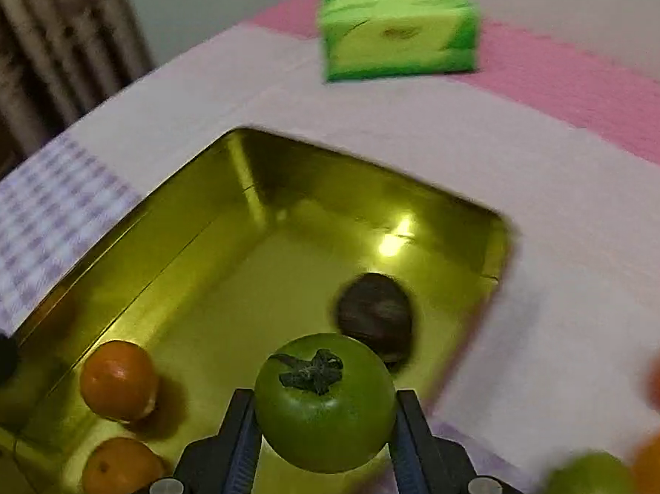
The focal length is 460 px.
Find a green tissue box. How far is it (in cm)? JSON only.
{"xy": [398, 29], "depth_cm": 32.2}
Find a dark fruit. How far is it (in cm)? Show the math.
Position in the image: (374, 316)
Edge pixels: (343, 287), (414, 342)
Span in the image = √((414 − 343)² + (342 − 287)²) = 90 px
Physical span ≈ 4.0 cm
Depth = focal length × physical span ÷ span in the image = 460 × 4.0 ÷ 90 = 20.4 cm
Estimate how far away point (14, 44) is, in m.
0.775
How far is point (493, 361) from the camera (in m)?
0.201
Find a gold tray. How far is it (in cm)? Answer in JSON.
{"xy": [193, 255], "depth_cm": 26.5}
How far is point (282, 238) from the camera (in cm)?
26.3
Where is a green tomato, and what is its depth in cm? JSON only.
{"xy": [324, 412], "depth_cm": 10.2}
